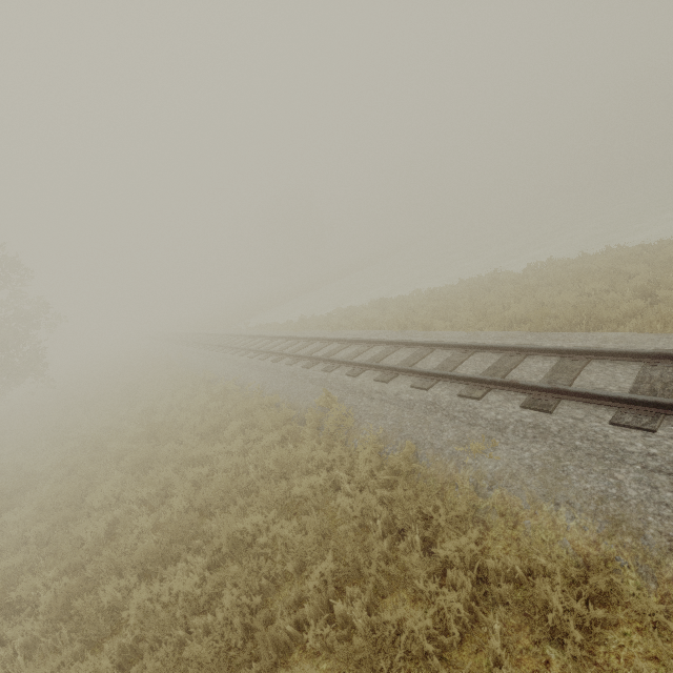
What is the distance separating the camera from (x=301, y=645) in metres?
3.96

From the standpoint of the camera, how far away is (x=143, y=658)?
419 cm

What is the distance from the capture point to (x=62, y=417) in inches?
635

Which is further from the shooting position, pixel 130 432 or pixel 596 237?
pixel 596 237

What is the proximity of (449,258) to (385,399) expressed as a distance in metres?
31.2

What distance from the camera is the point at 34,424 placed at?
17.9 metres

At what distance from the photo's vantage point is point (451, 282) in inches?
869

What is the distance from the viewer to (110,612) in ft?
16.2

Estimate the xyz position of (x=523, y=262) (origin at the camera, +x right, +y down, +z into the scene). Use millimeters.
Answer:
(11856, -4709, 21375)

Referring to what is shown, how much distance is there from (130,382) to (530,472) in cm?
2047

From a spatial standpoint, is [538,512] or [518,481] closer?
[538,512]

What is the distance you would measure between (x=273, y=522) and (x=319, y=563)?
5.57ft

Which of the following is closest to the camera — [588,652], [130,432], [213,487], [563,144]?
[588,652]

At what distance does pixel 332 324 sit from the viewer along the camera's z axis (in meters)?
16.2

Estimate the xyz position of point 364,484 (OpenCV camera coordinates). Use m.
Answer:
(0.48, 2.55, 5.81)

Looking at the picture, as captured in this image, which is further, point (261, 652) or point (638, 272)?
point (638, 272)

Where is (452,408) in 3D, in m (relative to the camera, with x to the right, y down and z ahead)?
(2.24, 1.39, 6.47)

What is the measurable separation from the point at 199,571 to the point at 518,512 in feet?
15.4

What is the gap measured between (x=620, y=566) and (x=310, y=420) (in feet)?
19.3

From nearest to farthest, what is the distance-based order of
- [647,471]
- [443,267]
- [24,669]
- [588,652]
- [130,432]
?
[588,652]
[647,471]
[24,669]
[130,432]
[443,267]

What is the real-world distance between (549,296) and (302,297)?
99.1 feet

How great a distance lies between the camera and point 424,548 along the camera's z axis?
4645mm
